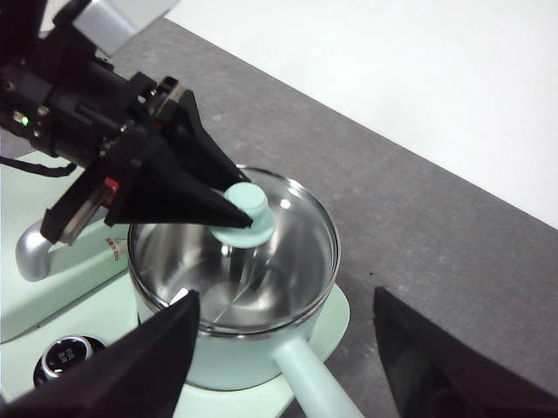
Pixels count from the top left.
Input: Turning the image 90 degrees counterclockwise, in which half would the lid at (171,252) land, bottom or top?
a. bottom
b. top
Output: a
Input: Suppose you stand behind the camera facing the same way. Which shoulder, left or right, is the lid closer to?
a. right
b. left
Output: b
